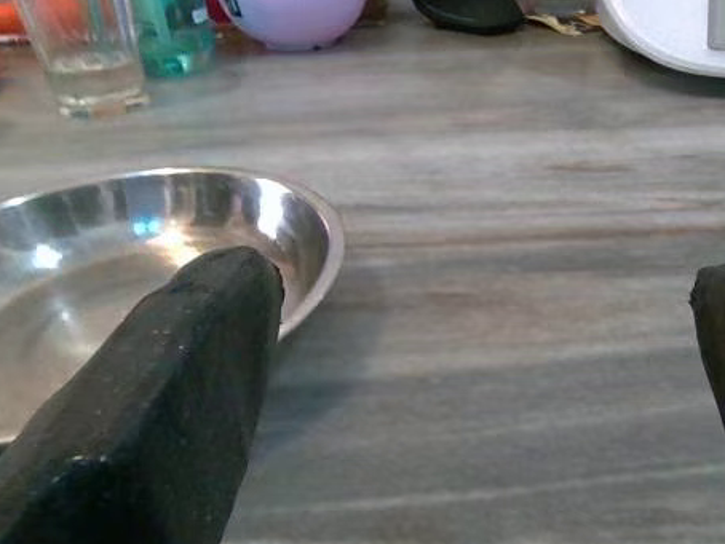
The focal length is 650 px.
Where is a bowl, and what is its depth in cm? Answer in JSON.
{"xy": [262, 5], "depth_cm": 53.1}
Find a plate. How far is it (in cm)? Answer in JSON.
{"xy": [39, 273], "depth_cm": 23.7}
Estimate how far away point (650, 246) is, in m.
0.26
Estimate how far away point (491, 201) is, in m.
0.29
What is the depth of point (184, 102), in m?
0.44
